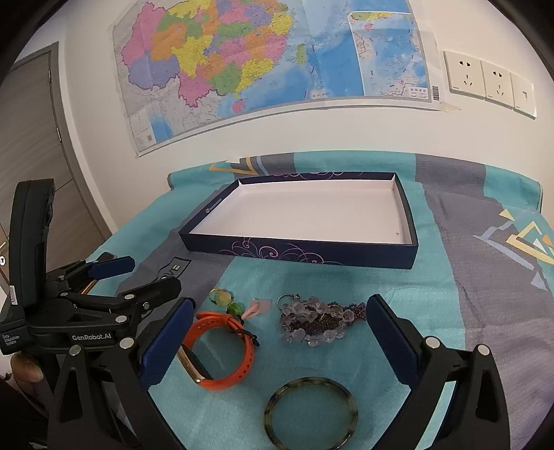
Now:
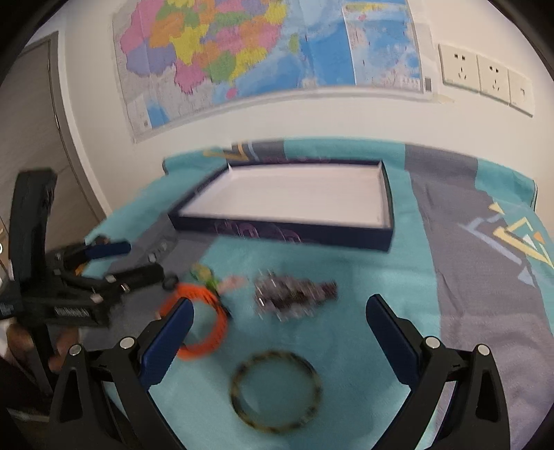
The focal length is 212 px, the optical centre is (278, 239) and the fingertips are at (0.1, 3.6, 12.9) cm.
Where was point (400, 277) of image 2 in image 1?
[424, 293]
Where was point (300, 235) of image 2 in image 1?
[321, 255]
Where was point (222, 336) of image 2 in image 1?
[250, 366]
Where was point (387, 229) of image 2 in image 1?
[408, 245]
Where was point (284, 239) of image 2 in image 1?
[306, 259]
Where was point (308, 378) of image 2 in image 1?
[343, 402]
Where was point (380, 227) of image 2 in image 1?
[400, 243]
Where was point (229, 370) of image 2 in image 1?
[261, 401]
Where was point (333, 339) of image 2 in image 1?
[365, 361]
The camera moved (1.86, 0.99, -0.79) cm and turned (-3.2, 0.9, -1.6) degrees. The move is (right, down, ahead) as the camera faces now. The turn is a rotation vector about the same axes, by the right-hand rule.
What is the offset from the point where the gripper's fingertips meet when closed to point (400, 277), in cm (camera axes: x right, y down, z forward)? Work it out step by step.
In image 1: (424, 293)
Lens distortion: too large to triangulate
Depth by eye: about 16.8 cm
Right of the camera: about 11.2 cm
Down from the camera: about 3.5 cm
Offset = (right, down, depth) - fingertips = (11.2, 3.5, 16.8) - (0.1, 3.6, 12.9) = (11.1, -0.1, 3.9) cm
Between the fingers? no
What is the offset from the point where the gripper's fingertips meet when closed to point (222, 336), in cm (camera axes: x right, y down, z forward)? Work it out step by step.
In image 1: (250, 366)
Lens distortion: too large to triangulate
Depth by eye: about 15.1 cm
Right of the camera: about -4.4 cm
Down from the camera: about 7.7 cm
Offset = (right, down, depth) - fingertips = (-4.4, 7.7, 15.1) - (0.1, 3.6, 12.9) = (-4.5, 4.1, 2.2) cm
Between the fingers? no
